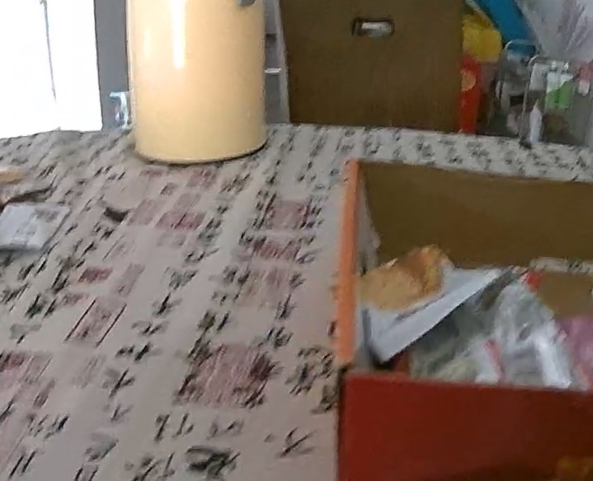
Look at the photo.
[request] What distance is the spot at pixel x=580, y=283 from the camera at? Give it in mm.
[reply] 404 millimetres.
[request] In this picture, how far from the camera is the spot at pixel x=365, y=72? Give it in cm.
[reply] 122.3 centimetres.
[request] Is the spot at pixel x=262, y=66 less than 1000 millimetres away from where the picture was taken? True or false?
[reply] True.
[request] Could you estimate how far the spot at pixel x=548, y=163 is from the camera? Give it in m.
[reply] 0.647 metres.
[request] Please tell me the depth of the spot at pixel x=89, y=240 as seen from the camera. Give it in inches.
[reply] 18.1 inches.
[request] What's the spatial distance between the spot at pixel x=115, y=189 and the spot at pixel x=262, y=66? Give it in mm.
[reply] 200 millimetres.
